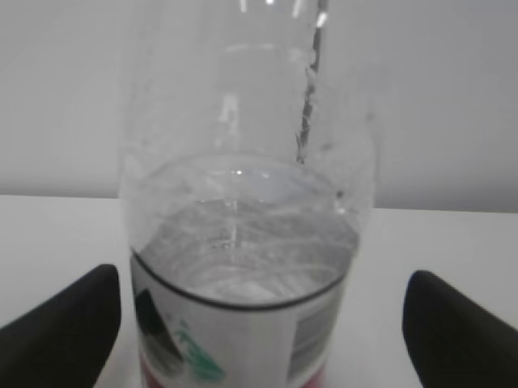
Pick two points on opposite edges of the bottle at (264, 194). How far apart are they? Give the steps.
Physical size ≈ 23.0 cm
Opposite edges: (121, 194), (372, 194)
Apparent size = 372 − 121 = 251 px
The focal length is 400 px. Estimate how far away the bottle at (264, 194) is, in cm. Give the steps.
Depth = focal length × physical size ÷ apparent size = 400 × 23.0 ÷ 251 = 36.7 cm
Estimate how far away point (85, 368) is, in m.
0.099
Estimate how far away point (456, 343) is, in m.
0.093
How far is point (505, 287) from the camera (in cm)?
27.6
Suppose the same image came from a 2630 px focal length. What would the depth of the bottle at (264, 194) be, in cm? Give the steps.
Depth = focal length × physical size ÷ apparent size = 2630 × 23.0 ÷ 251 = 241.0 cm
